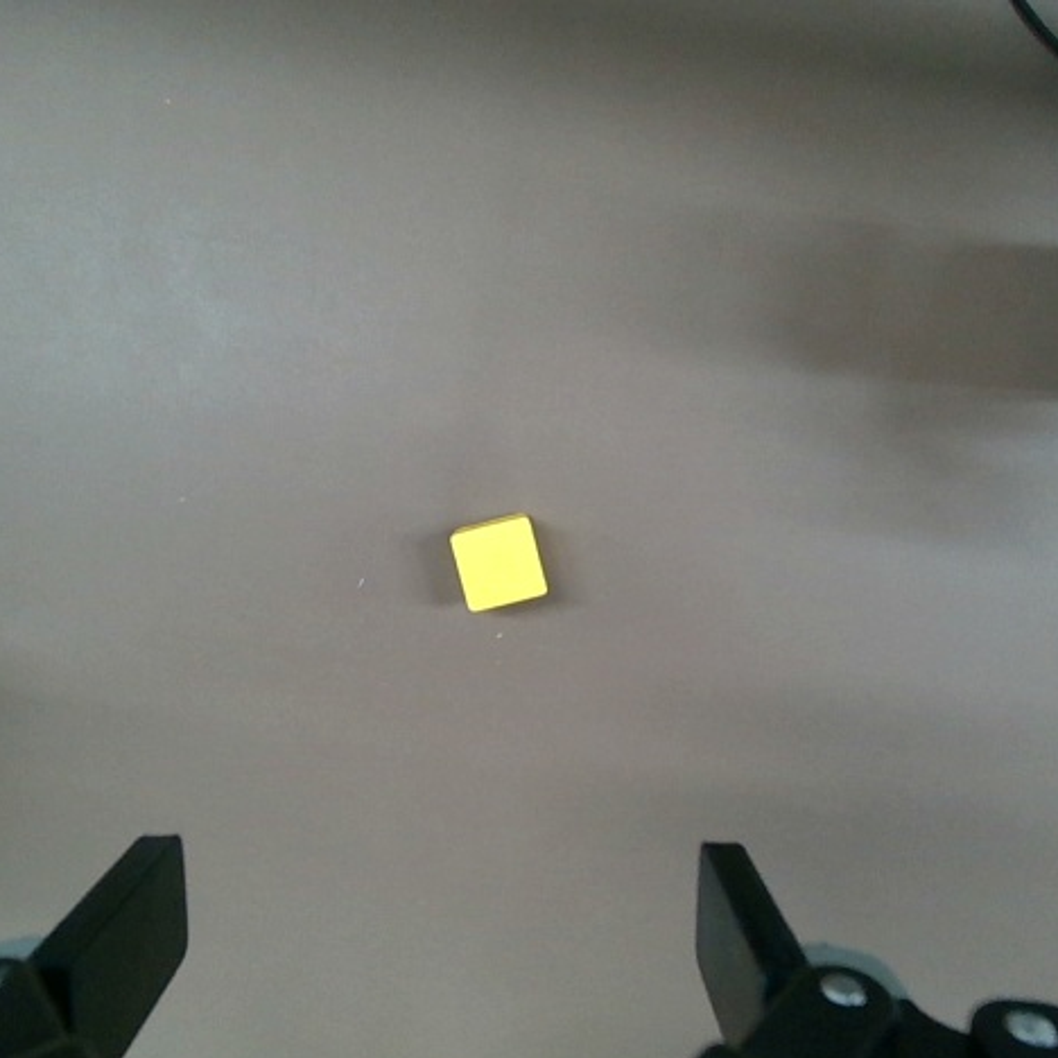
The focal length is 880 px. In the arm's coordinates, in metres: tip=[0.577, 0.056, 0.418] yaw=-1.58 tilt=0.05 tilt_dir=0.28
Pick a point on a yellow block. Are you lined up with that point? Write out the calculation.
Yellow block: at (498, 564)
Going straight down, the gripper lands at: (493, 603)
Offset right in the image ≈ 0.004 m
Offset up in the image ≈ 0.024 m
Image right, in the arm's axes = (cos(yaw), sin(yaw)) = (cos(-1.58), sin(-1.58)) = (-0.009, -1.000)
Image up, in the arm's axes = (-sin(yaw), cos(yaw)) = (1.000, -0.009)
Move = offset right × image right + offset up × image up = 0.004 × (-0.009, -1.000) + 0.024 × (1.000, -0.009) = (0.024, -0.004) m
Goal = tip + move = (0.577, 0.056) + (0.024, -0.004) = (0.601, 0.052) m
Distance to move = √(0.024² + (-0.004)²) = 0.024 m
Lined up (within 0.02 m)? 0.024 ≥ 0.02, so no
